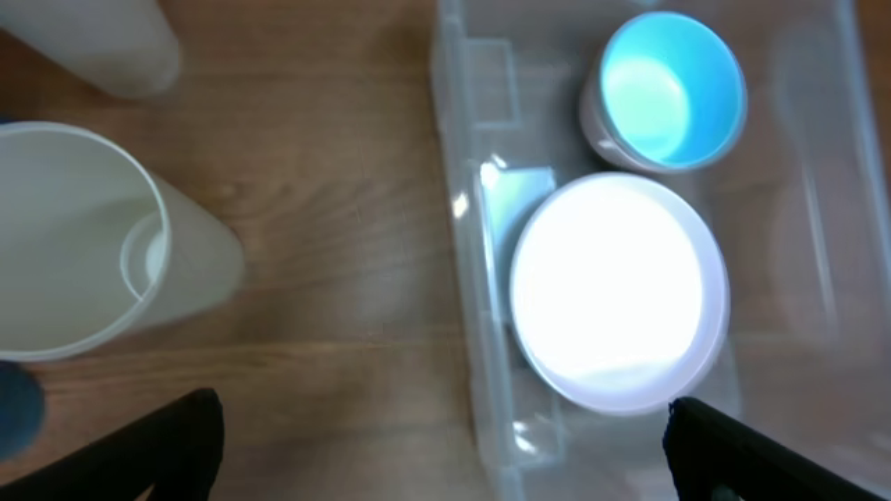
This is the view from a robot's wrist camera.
What is the lateral distance, with direction, from the gripper tips to the white cup at 84,237? Reply in plain English.
The side offset from the fingertips to the white cup at 84,237 works out to 20.5 centimeters left.

How far ahead of the fingertips, in the direction they point, is the white cup at 84,237? Reply in plain English.
Projected onto the approach axis, the distance from the fingertips to the white cup at 84,237 comes to 16.0 centimeters.

